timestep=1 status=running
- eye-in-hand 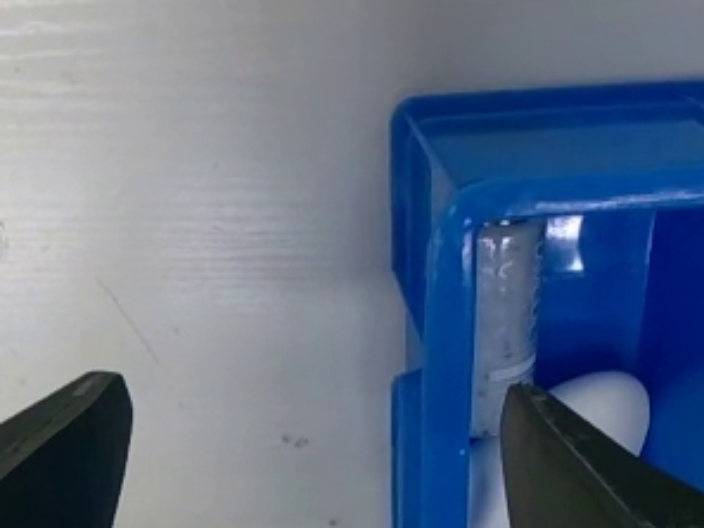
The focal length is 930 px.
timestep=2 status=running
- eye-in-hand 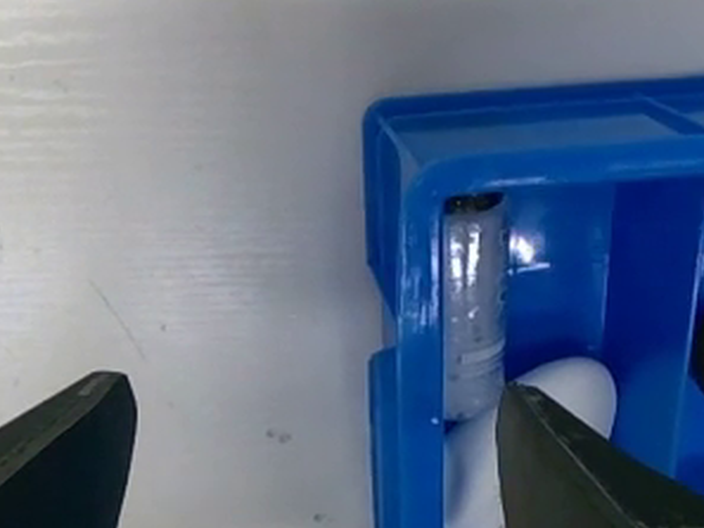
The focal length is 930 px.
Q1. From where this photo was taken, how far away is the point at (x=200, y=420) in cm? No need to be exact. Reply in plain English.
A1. The scene depth at the point at (x=200, y=420) is 33 cm.

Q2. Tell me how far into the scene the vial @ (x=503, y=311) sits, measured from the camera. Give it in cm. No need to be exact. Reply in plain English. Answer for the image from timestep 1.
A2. From the lens, the vial @ (x=503, y=311) is about 26 cm away.

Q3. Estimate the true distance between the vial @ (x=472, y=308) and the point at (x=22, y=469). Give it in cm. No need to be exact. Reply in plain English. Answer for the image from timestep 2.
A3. Measured point to point, the vial @ (x=472, y=308) and the point at (x=22, y=469) are 19 cm apart.

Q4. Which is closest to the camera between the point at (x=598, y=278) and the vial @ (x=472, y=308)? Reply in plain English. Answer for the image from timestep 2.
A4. Of the point at (x=598, y=278) and the vial @ (x=472, y=308), the one in front from the camera's view is the vial @ (x=472, y=308).

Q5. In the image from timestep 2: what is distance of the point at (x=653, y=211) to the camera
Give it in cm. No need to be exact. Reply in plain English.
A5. As far as I can tell, the point at (x=653, y=211) is 29 cm from the camera.

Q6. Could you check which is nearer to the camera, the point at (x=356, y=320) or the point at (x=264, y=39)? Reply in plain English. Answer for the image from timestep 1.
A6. Checking the point at (x=356, y=320) against the point at (x=264, y=39), the one with less depth is the point at (x=264, y=39).

